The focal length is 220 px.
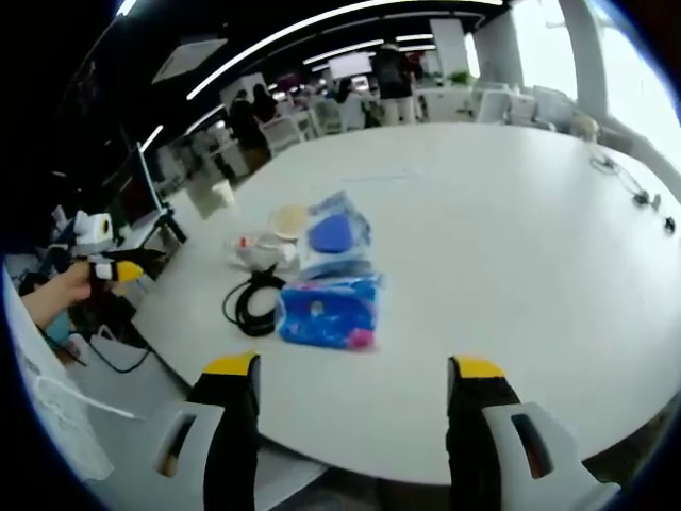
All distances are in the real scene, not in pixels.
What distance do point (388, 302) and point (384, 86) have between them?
2773 millimetres

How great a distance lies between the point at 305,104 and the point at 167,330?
145.37 inches

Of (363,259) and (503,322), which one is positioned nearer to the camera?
(503,322)

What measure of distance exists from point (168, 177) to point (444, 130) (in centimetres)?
548.8

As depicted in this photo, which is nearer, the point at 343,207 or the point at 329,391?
the point at 329,391

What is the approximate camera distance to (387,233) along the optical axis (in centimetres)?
37.9

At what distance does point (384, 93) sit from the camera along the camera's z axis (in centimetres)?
215.1

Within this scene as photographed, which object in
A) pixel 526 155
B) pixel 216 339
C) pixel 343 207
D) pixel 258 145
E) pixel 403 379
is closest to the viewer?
pixel 403 379

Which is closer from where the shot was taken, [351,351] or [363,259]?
[351,351]

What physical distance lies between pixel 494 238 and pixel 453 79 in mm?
3562

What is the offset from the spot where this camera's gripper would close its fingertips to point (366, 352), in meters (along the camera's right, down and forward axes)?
(0.006, 0.050, 0.113)

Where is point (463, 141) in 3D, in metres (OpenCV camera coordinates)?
(0.388, -0.412, 0.637)

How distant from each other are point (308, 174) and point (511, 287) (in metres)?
0.670

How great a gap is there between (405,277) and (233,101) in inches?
152.99

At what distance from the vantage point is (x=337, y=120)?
2.903 meters

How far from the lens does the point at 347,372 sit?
0.228 metres

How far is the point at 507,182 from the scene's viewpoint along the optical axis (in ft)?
1.337

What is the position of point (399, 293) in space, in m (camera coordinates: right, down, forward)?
(0.063, 0.044, 0.288)

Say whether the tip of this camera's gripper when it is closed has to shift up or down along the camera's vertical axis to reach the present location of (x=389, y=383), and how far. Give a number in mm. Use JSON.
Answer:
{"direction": "down", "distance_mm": 74}

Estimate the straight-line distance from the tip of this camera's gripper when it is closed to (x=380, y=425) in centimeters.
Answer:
12.0

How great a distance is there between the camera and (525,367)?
6.59 inches

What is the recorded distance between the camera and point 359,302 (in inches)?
10.39

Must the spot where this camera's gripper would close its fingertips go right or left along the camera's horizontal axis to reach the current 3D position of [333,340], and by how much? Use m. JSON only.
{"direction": "left", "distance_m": 0.032}

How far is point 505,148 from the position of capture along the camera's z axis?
0.541 m

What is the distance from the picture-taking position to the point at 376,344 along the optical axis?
246 millimetres

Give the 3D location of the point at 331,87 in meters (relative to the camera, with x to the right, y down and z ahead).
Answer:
(-0.303, -2.576, 2.659)

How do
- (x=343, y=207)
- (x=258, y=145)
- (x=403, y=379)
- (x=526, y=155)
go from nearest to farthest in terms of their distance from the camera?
1. (x=403, y=379)
2. (x=343, y=207)
3. (x=526, y=155)
4. (x=258, y=145)
